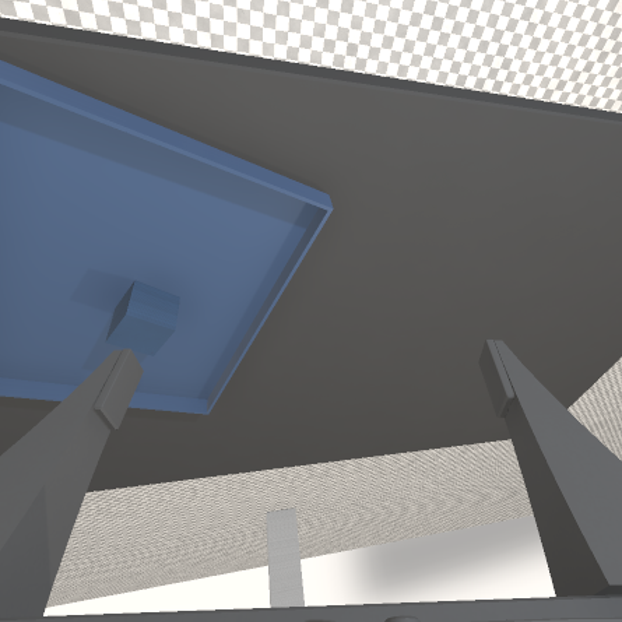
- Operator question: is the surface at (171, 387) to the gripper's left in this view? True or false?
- True
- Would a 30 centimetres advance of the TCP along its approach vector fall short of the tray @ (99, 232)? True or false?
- False
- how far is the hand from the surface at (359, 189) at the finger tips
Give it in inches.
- 9.0 inches
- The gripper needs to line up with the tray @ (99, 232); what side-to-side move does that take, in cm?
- 17.1 centimetres left
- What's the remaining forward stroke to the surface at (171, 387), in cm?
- 19.1 centimetres
